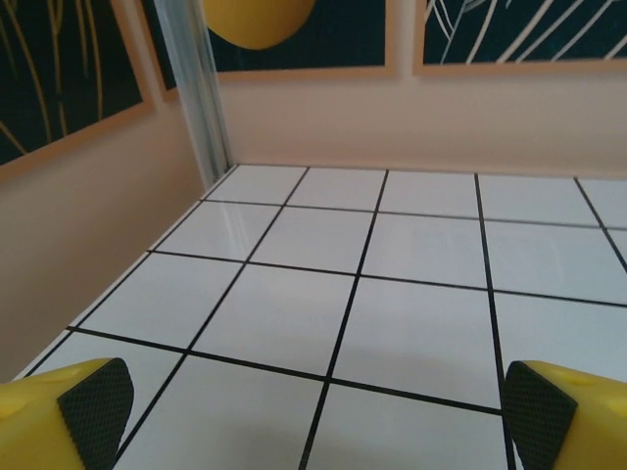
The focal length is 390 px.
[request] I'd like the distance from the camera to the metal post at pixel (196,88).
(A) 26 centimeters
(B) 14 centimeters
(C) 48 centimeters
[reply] (C) 48 centimeters
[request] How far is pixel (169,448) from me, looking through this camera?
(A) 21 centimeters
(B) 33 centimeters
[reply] (A) 21 centimeters
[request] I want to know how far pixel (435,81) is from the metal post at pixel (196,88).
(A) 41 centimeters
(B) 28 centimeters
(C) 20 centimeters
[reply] (B) 28 centimeters
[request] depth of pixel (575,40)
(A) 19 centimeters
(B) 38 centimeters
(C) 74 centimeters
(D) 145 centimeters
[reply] (B) 38 centimeters
